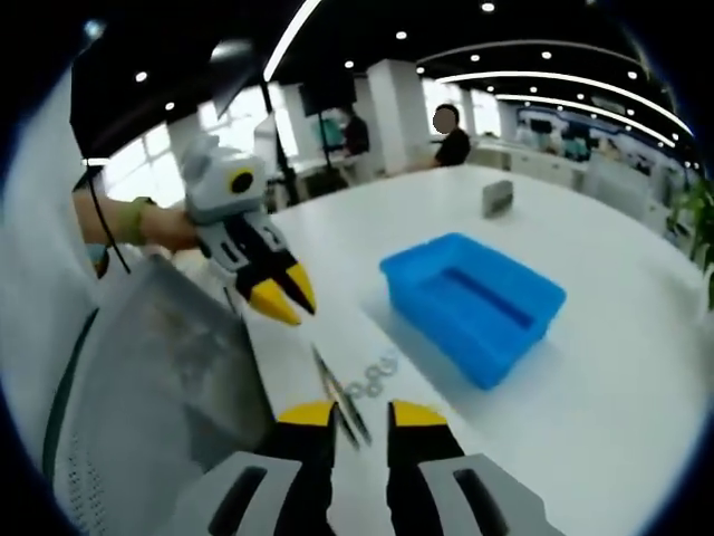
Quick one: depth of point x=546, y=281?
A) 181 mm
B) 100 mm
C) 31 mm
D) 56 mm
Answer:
A
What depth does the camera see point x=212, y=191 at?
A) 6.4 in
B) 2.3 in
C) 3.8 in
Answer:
A
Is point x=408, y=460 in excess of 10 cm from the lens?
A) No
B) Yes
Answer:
A
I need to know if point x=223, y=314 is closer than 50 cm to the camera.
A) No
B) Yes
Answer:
B
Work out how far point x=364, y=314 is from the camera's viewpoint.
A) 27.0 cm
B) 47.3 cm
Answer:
A
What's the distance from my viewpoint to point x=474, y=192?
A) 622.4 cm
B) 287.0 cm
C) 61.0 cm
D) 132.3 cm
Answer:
C
